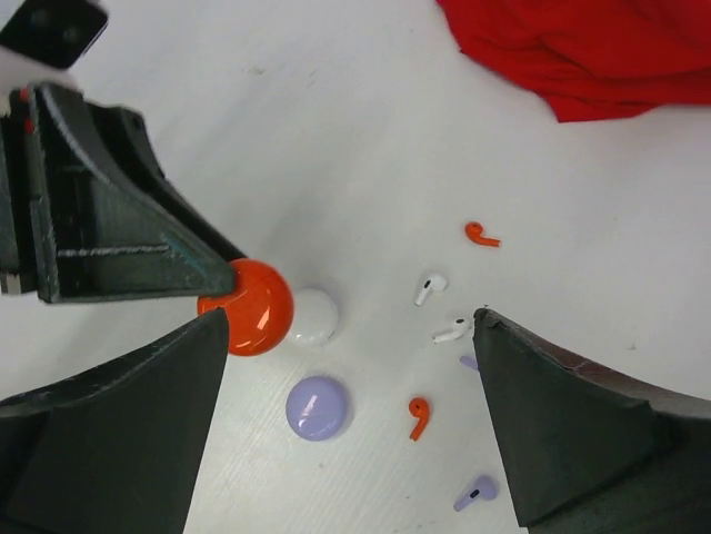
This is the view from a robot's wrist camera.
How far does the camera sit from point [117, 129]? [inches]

9.1

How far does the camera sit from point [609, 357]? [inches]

13.0

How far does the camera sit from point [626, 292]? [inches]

13.5

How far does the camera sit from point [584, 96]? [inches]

15.0

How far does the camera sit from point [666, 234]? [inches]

13.9

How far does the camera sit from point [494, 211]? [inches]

15.0

